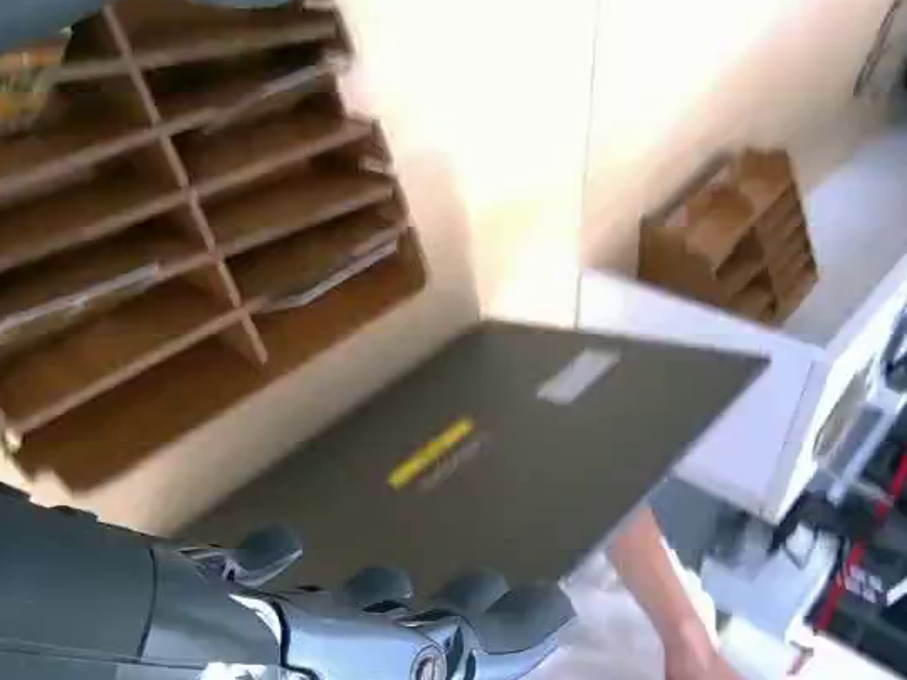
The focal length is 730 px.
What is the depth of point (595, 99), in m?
0.596
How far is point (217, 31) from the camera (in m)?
0.319
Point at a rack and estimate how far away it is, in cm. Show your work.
Pixel: (158, 244)
Opposite edges: (64, 58), (259, 389)
Apparent span = √((259 - 64)² + (389 - 58)²) = 384 px
Actual span ≈ 15.3 cm
Distance from the camera = focal length · actual span / apparent span = 730 · 15.3 / 384 = 29.1 cm
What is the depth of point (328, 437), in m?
0.529
